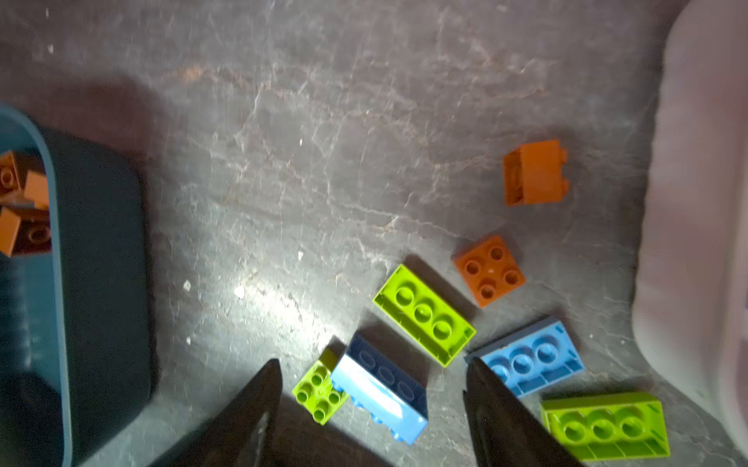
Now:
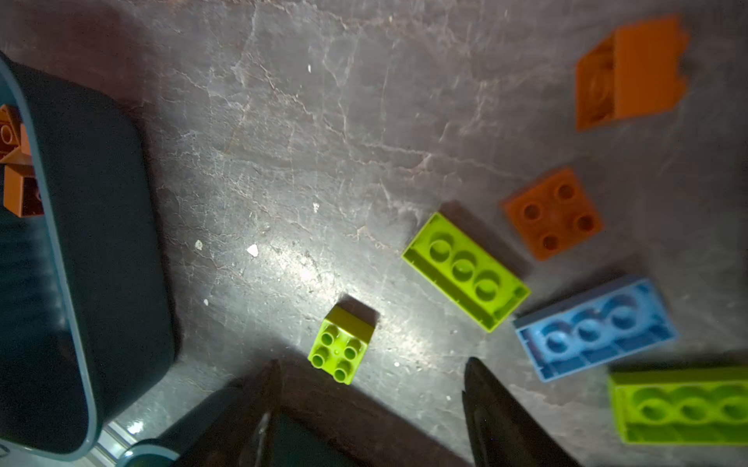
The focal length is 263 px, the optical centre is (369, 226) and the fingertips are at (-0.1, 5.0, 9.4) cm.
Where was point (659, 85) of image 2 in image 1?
[550, 184]
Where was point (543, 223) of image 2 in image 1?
[481, 277]
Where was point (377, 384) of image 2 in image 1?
[349, 419]
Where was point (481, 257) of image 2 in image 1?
[438, 303]
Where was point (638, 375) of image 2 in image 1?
[563, 401]
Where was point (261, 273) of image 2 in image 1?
[246, 313]
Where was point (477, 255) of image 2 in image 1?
[434, 301]
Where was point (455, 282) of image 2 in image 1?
[417, 323]
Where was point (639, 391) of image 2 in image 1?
[564, 415]
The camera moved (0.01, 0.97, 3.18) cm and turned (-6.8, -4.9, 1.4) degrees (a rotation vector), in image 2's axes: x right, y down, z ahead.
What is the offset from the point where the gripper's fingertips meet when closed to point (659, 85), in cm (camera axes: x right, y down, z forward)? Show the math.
Same point in image 1: (550, 184)
Lens distortion: small
Without the rotation = (550, 184) rotated by (6.8, 4.9, -1.4) degrees = (590, 142)
Disparity in x = 590 - 659 = -69 px
Pixels from centre = 590 - 369 = 221 px
Depth = (focal length × move right - pixels from centre × move ahead) / disparity = (263 × 0.01 - 221 × 3.18) / (-69) = (2.63 - 702.78) / (-69) = -700.15 / (-69) = 10.1 cm
Right of the camera ≈ 11.2 cm
Down from the camera ≈ -5.1 cm
Offset = (right, down, depth) - fingertips = (11.2, -5.1, 10.1) - (-0.1, 5.0, 9.4) = (11.3, -10.1, 0.7) cm
Is that point where the fingertips would close? no
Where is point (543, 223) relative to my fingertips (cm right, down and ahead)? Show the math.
Same point in image 1: (481, 277)
Lens distortion: small
Without the rotation = (481, 277) rotated by (6.8, 4.9, -1.4) degrees = (508, 244)
Disparity in x = 508 - 543 = -35 px
Pixels from centre = 508 - 369 = 139 px
Depth = (focal length × move right - pixels from centre × move ahead) / disparity = (263 × 0.01 - 139 × 3.18) / (-35) = (2.63 - 442.02) / (-35) = -439.39 / (-35) = 12.6 cm
Right of the camera = (x - centre x) × depth / focal length = (543 - 369) × 12.6 / 263 = 8.3 cm
Down from the camera = (y - centre y) × depth / focal length = (223 - 226) × 12.6 / 263 = -0.1 cm
Offset = (right, down, depth) - fingertips = (8.3, -0.1, 12.6) - (-0.1, 5.0, 9.4) = (8.4, -5.1, 3.2) cm
Is that point where the fingertips would close? no
